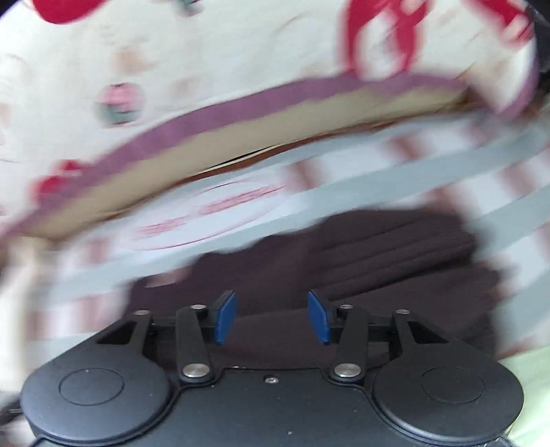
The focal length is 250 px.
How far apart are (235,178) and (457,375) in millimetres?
418

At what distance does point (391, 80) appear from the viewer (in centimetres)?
33.2

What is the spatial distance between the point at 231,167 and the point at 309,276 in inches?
9.78

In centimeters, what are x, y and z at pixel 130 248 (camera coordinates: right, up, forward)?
(-24.3, -2.0, 40.5)

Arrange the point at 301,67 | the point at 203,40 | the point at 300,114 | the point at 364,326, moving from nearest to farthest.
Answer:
1. the point at 364,326
2. the point at 203,40
3. the point at 301,67
4. the point at 300,114

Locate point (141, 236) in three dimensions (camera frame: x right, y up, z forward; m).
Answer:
(-0.225, 0.001, 0.412)

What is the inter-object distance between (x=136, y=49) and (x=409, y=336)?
0.386 meters

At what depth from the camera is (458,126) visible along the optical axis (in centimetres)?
37.7

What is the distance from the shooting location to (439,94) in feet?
1.182

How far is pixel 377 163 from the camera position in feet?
1.225

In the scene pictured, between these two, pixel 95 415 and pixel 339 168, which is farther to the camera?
pixel 339 168

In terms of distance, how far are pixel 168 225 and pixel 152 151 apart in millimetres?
128

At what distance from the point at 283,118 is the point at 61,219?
19.65 inches

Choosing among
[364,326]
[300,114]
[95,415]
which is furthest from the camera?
[300,114]

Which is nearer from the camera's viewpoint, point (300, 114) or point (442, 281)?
point (442, 281)

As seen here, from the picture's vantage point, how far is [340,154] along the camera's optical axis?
0.399 m

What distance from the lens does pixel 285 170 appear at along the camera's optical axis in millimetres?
409

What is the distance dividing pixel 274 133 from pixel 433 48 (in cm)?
32.8

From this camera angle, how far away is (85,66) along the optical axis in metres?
0.221

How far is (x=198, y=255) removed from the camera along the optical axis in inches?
14.39

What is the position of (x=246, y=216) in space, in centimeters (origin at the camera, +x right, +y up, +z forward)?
(-3.4, 3.1, 38.2)

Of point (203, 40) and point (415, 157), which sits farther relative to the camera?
point (415, 157)

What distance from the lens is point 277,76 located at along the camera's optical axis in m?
0.315
